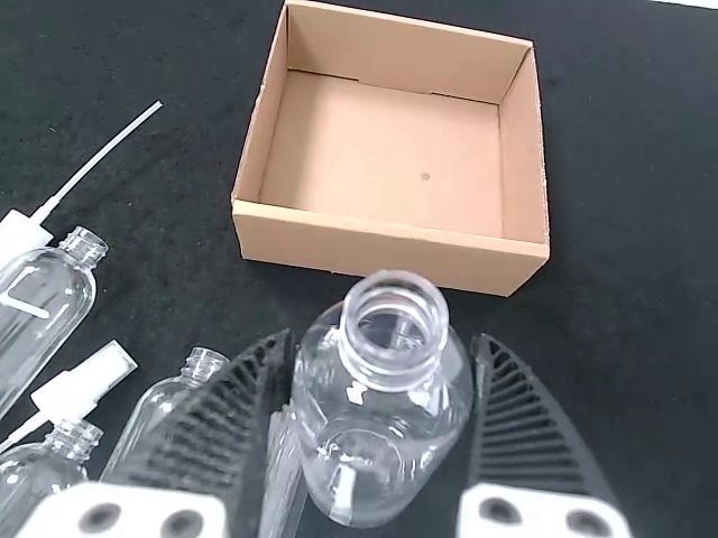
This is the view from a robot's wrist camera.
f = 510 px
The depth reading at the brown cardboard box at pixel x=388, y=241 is 9 in.
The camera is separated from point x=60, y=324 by 10 in.
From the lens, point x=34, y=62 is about 13 in away.
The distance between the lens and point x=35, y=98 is 12 in.
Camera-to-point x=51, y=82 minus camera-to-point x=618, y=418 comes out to 2 in.
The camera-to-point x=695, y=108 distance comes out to 14 in.
